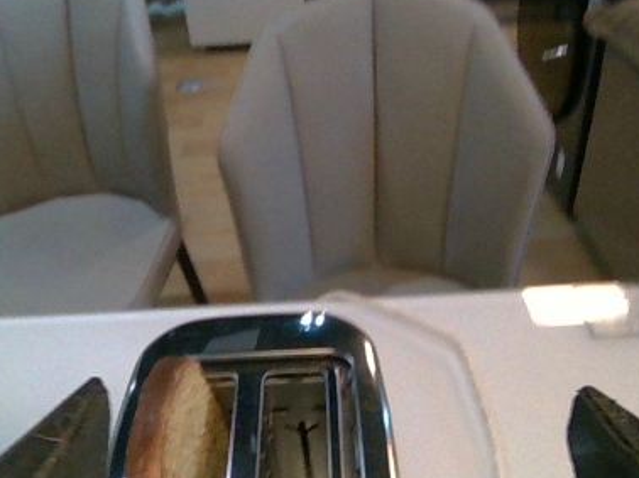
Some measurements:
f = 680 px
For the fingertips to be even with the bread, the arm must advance 161 mm.
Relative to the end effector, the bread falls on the left.
